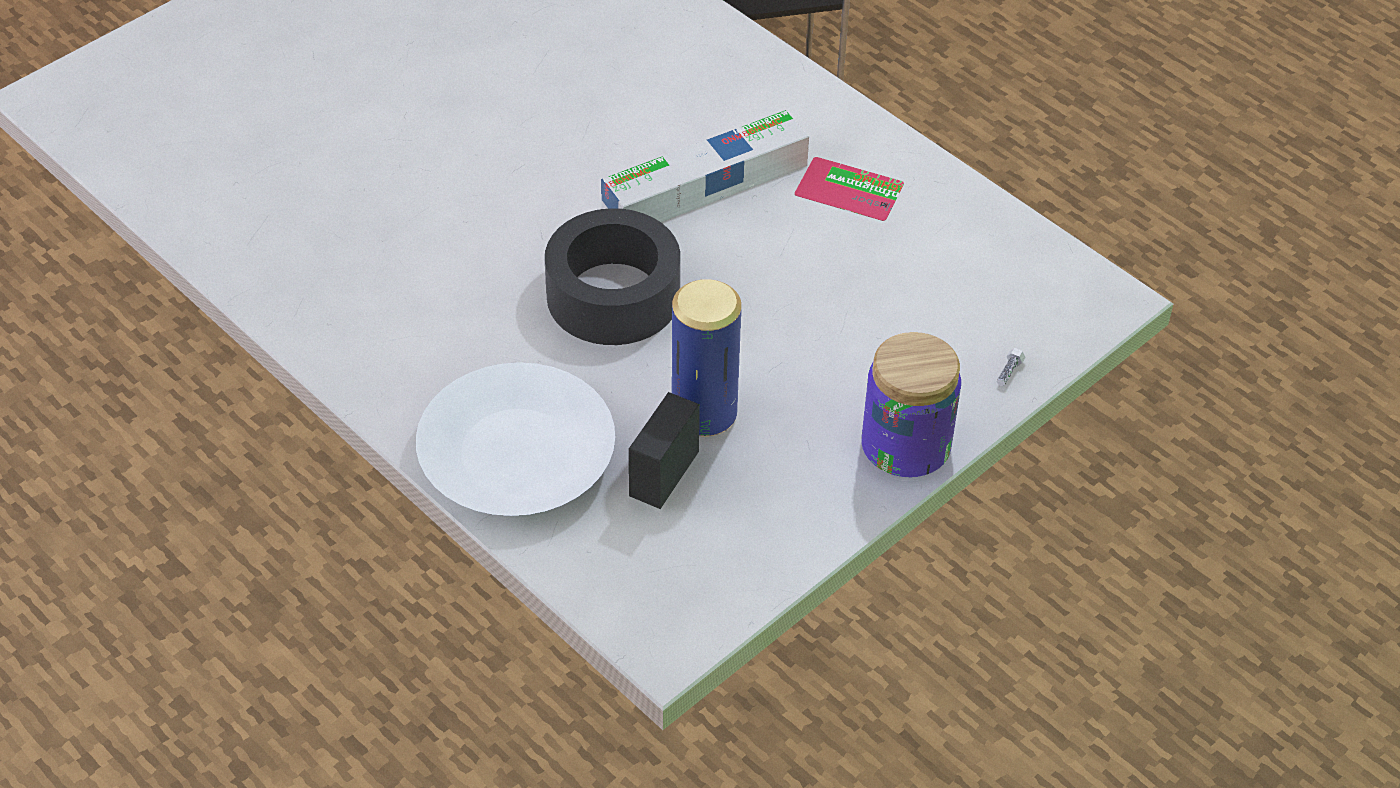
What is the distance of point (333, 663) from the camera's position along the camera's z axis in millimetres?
2612

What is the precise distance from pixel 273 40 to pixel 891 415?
2.492 ft

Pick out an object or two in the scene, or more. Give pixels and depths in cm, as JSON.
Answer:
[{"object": "can", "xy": [707, 351], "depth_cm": 169.4}, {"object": "plate", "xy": [515, 439], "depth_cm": 176.6}]

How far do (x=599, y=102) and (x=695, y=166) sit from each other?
156 mm

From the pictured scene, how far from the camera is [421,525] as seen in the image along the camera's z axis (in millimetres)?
2748

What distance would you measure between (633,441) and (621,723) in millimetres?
936

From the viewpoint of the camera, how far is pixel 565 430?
177.3 centimetres

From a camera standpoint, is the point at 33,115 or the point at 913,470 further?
the point at 33,115

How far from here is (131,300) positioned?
9.815ft

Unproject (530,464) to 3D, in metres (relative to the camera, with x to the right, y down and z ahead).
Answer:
(-0.134, 0.056, 1.749)

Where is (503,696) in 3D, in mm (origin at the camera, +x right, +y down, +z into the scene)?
(-229, 353, 2585)

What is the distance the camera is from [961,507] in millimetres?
2778

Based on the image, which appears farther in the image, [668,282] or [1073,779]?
[1073,779]

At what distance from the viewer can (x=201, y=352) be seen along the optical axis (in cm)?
293.2

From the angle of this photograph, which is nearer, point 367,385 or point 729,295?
point 729,295

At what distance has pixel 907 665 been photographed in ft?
8.601

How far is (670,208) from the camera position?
1928 millimetres

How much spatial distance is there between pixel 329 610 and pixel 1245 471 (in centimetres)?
116.3
